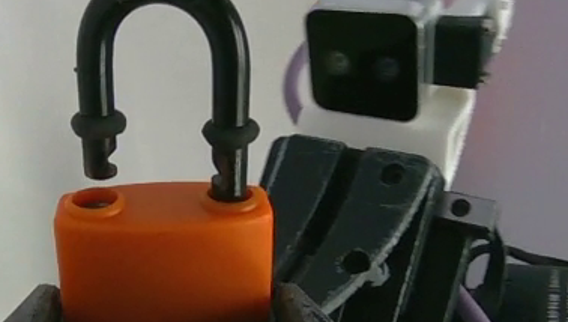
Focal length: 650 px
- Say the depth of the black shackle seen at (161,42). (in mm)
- 576 millimetres.
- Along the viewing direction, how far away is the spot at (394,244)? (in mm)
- 194 millimetres.
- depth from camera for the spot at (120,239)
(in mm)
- 114 millimetres.
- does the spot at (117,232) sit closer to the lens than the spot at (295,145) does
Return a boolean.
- True
